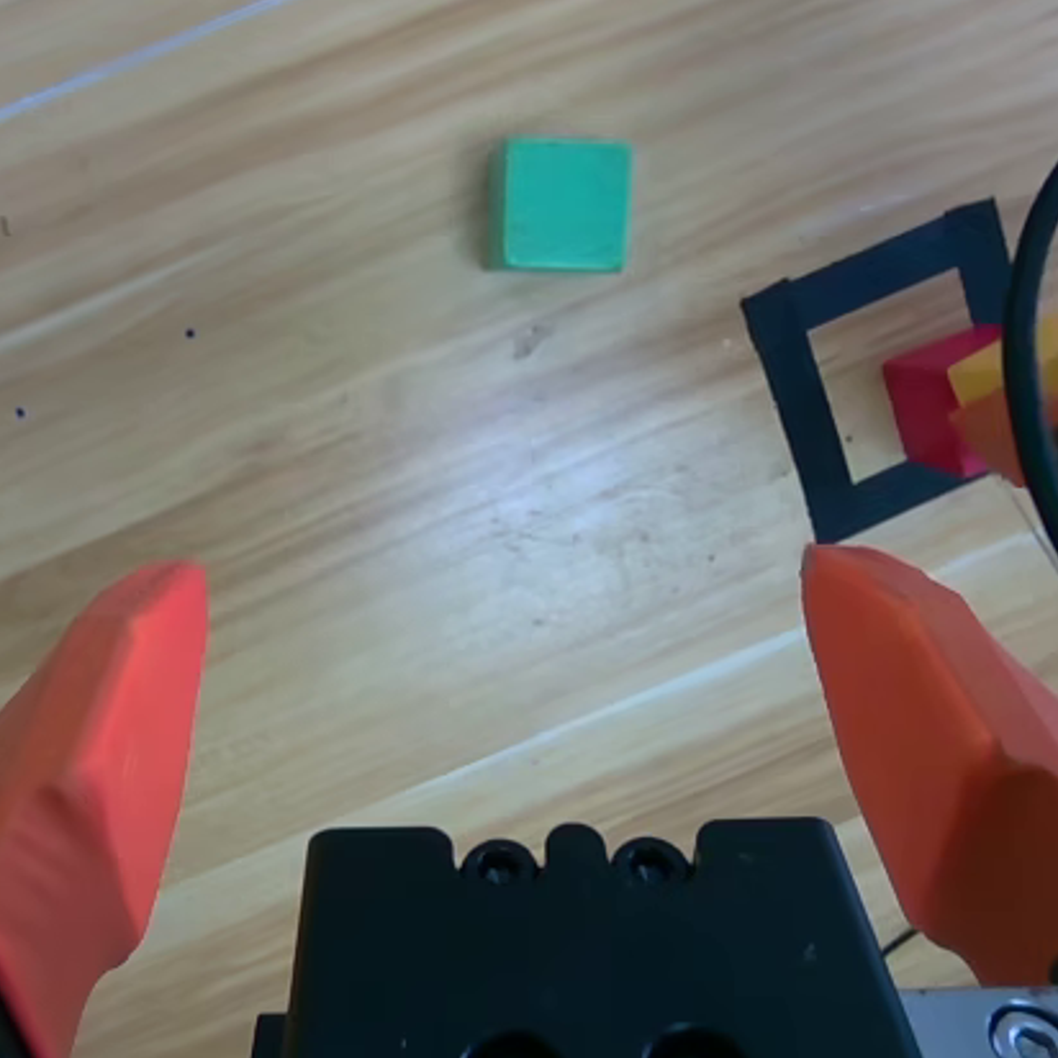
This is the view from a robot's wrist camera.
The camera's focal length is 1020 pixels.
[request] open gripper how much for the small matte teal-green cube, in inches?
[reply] 1.7 inches.
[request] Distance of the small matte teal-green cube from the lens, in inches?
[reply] 12.5 inches.
